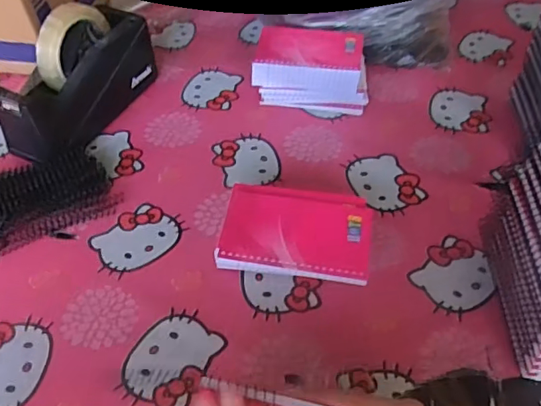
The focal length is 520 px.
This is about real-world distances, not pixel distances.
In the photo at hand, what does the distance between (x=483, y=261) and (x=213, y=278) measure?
0.264 metres

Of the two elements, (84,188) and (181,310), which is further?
(84,188)

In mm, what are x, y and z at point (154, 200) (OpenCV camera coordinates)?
(-126, -3, 565)

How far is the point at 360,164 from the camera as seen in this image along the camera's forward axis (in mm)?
596

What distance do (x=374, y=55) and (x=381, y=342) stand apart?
410 millimetres

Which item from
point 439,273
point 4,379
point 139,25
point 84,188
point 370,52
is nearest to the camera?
point 4,379

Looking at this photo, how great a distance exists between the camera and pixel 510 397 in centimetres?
42.6

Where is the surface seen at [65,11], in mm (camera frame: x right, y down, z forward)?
(-230, -215, 582)

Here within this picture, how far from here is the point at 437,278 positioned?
499 mm

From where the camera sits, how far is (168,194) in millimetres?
571

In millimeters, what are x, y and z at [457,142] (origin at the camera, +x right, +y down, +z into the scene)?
(224, -72, 623)

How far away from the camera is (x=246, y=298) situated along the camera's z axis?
1.593 ft

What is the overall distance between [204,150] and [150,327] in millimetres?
232

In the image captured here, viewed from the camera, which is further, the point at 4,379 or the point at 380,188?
the point at 380,188

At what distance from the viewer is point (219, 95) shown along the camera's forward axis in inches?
26.93

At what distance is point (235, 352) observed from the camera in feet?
1.482

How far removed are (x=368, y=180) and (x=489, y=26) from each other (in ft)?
1.271

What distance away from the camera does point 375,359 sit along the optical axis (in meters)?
0.445

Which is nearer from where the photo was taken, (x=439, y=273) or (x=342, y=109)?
(x=439, y=273)

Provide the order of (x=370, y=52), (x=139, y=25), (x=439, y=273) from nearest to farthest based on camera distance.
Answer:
(x=439, y=273) → (x=139, y=25) → (x=370, y=52)

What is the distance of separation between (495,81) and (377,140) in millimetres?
208

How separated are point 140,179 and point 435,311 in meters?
0.341

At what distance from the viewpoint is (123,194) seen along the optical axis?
0.569 meters
